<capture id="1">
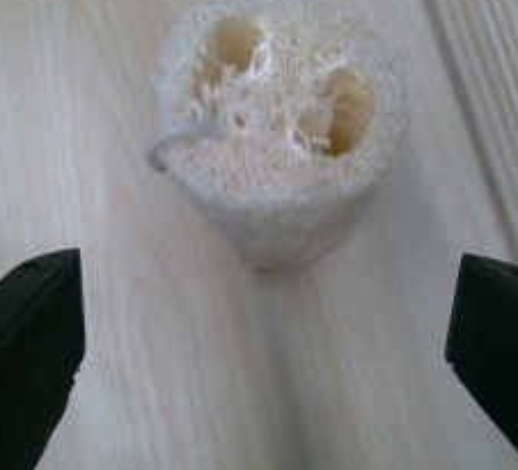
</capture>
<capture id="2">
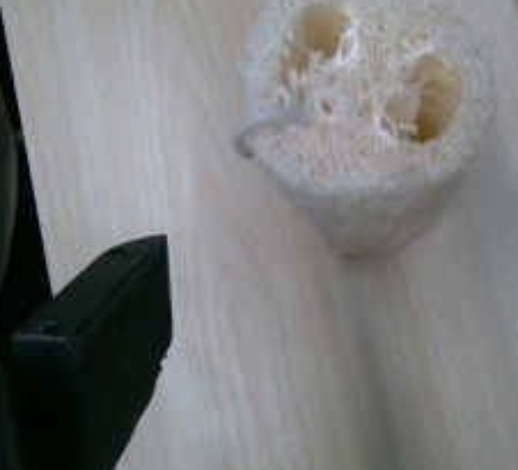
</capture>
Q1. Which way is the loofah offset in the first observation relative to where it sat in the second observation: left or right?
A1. Left.

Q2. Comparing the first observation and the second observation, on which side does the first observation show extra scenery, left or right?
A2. Right.

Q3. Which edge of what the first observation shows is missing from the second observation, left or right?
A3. Right.

